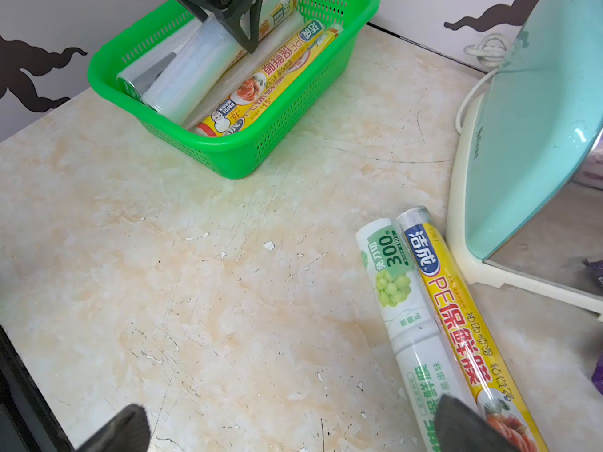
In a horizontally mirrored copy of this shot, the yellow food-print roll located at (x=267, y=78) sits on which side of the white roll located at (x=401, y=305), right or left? right
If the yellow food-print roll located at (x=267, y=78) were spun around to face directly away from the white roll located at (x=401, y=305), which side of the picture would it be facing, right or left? left
